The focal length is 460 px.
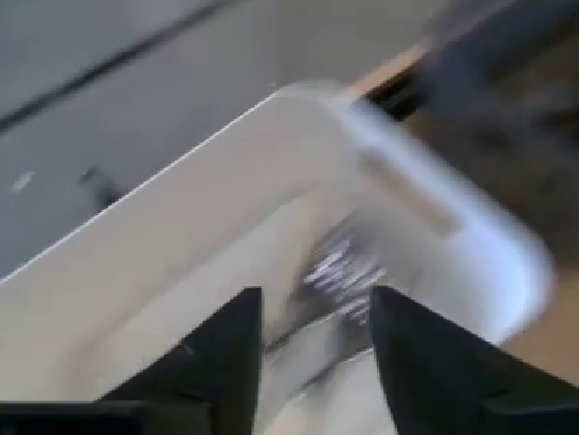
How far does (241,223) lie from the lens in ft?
0.822

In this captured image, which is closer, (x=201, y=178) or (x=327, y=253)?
(x=201, y=178)

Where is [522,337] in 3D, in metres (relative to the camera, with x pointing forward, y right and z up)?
(0.221, 0.113, -0.058)

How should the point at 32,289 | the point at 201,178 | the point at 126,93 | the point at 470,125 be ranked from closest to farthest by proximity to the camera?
the point at 32,289 < the point at 201,178 < the point at 470,125 < the point at 126,93

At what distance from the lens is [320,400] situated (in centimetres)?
21.6

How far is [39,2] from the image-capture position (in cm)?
181.4

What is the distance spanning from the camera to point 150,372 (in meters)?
0.064

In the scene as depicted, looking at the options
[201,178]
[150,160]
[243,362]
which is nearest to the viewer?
[243,362]

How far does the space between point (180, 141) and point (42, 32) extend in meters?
0.828

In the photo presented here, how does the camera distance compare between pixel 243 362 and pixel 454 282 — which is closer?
pixel 243 362

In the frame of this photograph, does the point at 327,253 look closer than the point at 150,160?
Yes

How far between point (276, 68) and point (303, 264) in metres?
1.361

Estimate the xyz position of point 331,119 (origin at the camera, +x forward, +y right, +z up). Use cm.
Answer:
(22.2, 2.0, 4.7)

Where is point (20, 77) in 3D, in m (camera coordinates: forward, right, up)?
(1.617, -0.972, 0.503)

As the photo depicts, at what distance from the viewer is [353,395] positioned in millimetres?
217

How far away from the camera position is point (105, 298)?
0.207 meters

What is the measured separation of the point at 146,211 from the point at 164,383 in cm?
14.7

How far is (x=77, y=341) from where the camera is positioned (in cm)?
20.1

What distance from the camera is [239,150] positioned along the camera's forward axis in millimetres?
209

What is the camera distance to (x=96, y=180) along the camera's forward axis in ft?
4.482

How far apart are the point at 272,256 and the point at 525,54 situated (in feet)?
0.692

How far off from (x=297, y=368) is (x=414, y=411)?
0.151 metres

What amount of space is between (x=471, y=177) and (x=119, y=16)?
179.4 cm
